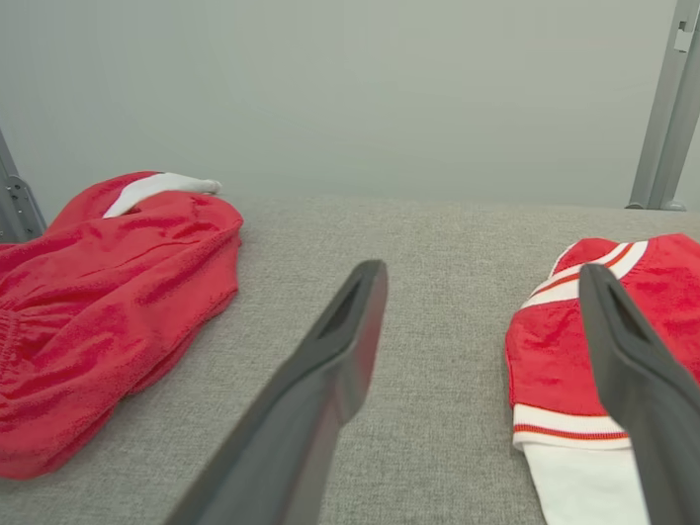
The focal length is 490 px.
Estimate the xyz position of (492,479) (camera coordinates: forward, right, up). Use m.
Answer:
(0.196, 0.060, -0.092)

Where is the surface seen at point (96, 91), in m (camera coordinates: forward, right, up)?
(0.765, -0.353, 0.245)

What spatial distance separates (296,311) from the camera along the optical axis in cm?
30.3

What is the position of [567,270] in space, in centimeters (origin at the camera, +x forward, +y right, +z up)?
(24.7, 11.8, -0.4)

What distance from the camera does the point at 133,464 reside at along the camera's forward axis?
23.0 cm

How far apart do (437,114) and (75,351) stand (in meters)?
0.549

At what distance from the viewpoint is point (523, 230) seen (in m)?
0.368

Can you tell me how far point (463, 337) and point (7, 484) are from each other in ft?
0.698

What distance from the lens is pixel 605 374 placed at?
0.078 meters

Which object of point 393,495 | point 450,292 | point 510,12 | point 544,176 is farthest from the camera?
point 544,176

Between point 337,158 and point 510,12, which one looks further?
point 337,158

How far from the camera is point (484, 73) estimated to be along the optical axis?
62.5cm

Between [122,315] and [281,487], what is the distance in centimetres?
21.7

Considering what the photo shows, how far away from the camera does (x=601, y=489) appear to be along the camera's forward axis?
0.178 meters

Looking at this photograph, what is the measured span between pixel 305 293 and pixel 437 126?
44.7cm

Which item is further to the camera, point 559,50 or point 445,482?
point 559,50

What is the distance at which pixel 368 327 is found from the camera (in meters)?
0.089

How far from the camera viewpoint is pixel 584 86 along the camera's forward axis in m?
0.601

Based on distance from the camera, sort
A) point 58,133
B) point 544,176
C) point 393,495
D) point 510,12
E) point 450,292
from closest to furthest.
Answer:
point 393,495 < point 450,292 < point 510,12 < point 544,176 < point 58,133

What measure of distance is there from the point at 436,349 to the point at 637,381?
194 mm

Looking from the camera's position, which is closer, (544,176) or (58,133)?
(544,176)

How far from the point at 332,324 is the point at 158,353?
0.631ft

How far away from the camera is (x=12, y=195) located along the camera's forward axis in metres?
0.890
